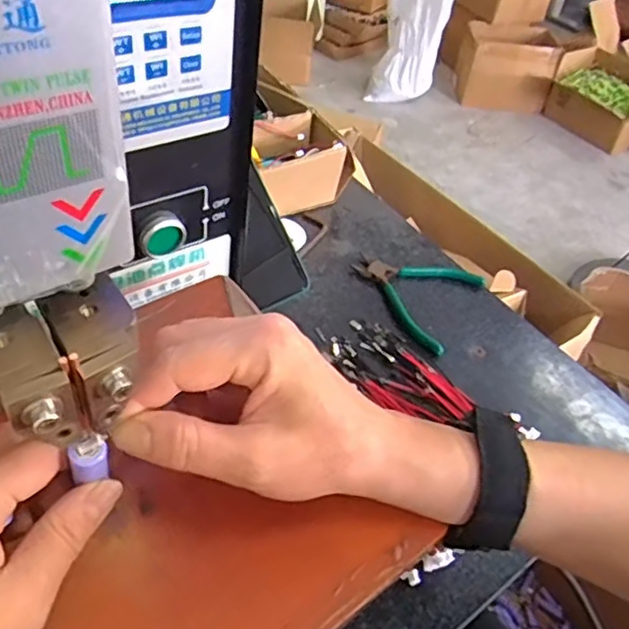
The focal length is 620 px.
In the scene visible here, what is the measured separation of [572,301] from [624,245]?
4.392ft

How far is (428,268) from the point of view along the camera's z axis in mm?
609

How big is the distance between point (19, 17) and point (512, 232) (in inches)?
87.07

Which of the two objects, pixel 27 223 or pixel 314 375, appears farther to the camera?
pixel 314 375

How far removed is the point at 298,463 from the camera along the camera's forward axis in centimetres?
24.9

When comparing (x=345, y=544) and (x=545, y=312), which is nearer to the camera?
(x=345, y=544)

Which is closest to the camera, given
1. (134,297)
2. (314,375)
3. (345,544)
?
(314,375)

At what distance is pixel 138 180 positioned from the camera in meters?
0.35

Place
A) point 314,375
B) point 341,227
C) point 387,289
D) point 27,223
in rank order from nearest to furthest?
point 27,223 → point 314,375 → point 387,289 → point 341,227

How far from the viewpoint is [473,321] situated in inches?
22.64

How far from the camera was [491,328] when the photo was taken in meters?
0.57

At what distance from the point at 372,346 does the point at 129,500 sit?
0.28m

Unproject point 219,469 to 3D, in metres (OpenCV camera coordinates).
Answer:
(-0.036, 0.058, 0.242)

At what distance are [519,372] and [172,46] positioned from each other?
388 millimetres

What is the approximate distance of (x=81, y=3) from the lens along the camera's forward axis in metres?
0.15

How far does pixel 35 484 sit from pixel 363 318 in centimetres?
35.7

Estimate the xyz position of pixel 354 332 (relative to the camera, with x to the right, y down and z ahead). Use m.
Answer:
(0.035, 0.015, 0.543)

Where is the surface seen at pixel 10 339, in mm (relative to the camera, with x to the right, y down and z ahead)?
(-104, 8, 216)

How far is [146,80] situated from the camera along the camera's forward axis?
0.31m

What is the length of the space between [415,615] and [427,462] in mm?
165

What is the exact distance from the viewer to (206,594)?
262 mm

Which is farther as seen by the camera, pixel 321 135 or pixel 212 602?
pixel 321 135

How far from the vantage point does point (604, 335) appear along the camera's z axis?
5.543 ft
